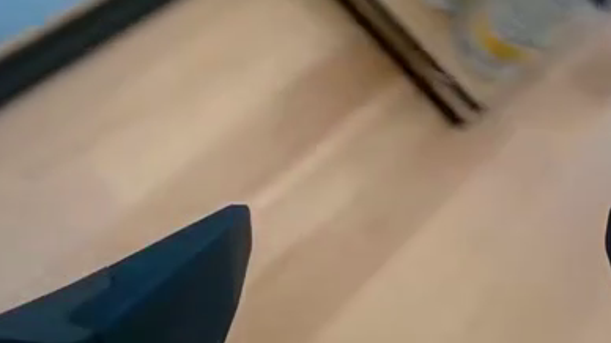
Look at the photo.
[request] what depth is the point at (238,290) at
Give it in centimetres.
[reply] 10.4 centimetres.
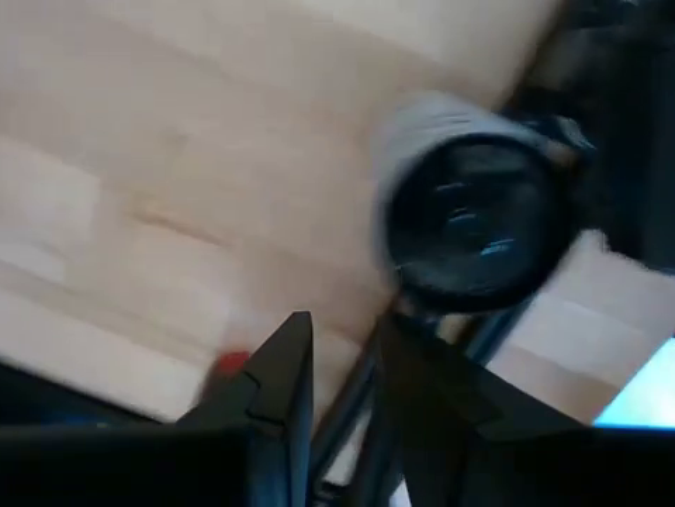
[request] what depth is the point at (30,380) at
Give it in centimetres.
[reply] 36.0 centimetres.
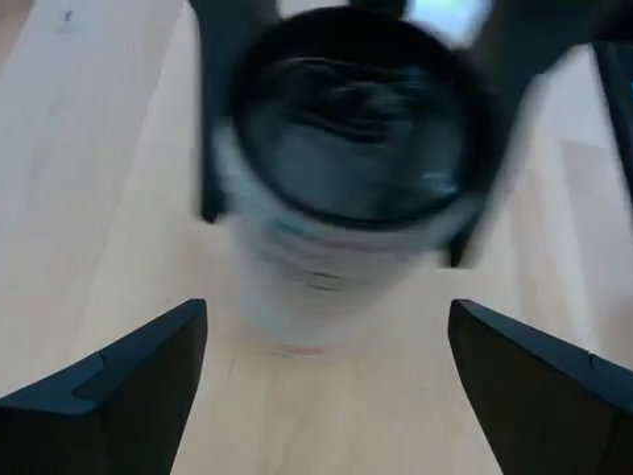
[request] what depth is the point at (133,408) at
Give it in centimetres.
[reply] 6.5 centimetres.
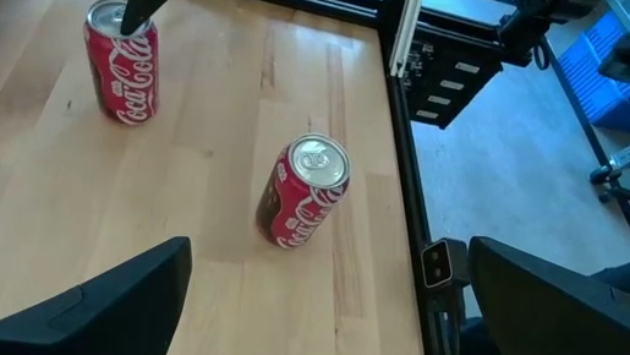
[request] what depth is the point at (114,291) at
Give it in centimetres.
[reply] 6.9 centimetres.
